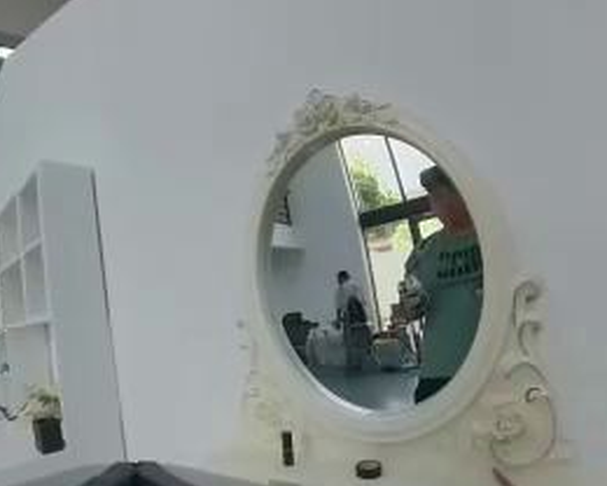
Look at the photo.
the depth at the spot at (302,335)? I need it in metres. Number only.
0.824
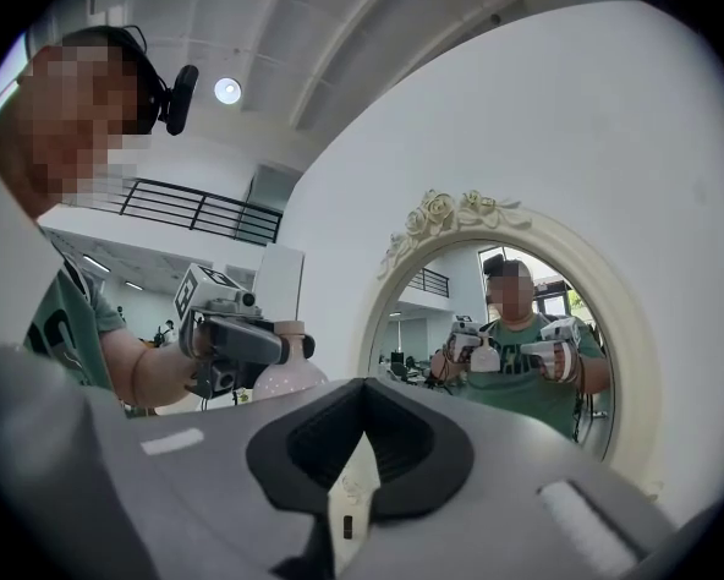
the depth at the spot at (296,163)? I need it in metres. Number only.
3.760
